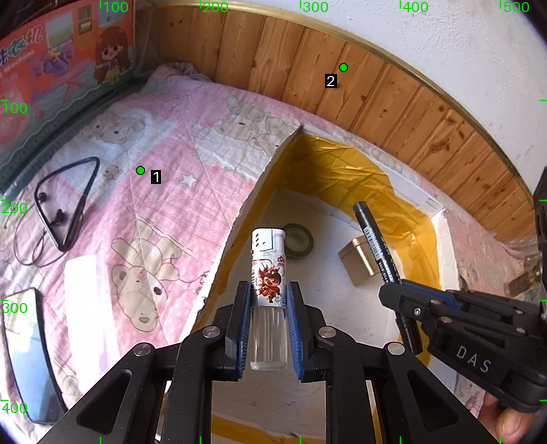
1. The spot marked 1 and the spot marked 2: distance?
43.9 cm
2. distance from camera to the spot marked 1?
29.0 cm
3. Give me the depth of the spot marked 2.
38.7 cm
